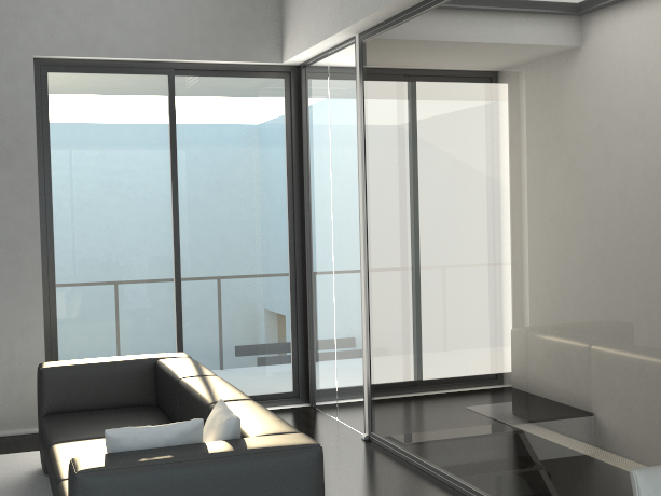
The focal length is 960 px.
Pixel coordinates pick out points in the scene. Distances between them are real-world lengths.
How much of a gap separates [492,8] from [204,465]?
2.61 metres

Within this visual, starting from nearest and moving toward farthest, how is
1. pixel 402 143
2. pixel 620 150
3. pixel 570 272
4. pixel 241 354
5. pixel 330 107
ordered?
pixel 620 150, pixel 570 272, pixel 402 143, pixel 330 107, pixel 241 354

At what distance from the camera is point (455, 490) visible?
520cm

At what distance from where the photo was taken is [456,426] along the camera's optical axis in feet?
17.0

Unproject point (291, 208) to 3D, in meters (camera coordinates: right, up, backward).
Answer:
(-0.31, 0.31, -7.63)

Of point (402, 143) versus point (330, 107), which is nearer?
point (402, 143)

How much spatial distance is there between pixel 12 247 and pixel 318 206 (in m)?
2.24

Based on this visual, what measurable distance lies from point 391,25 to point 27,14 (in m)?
2.74

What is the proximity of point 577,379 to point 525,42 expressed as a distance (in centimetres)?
154

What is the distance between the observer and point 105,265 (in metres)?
7.14

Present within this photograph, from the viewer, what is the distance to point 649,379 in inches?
143

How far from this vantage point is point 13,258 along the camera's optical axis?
6823mm

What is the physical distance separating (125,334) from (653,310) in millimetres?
4563

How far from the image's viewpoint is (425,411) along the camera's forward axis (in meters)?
5.55

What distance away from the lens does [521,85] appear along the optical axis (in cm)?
442

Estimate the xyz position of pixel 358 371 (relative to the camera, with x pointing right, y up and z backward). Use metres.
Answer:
(0.19, -0.85, -6.58)

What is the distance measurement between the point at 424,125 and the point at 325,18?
4.83ft

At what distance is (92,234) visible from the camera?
7.10 metres

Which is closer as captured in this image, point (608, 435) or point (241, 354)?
point (608, 435)

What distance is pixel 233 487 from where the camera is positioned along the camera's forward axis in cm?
345

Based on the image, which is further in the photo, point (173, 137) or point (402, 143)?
point (173, 137)

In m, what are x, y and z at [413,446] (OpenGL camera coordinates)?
(0.50, -1.19, -5.73)

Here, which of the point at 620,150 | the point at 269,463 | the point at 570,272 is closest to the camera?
the point at 269,463
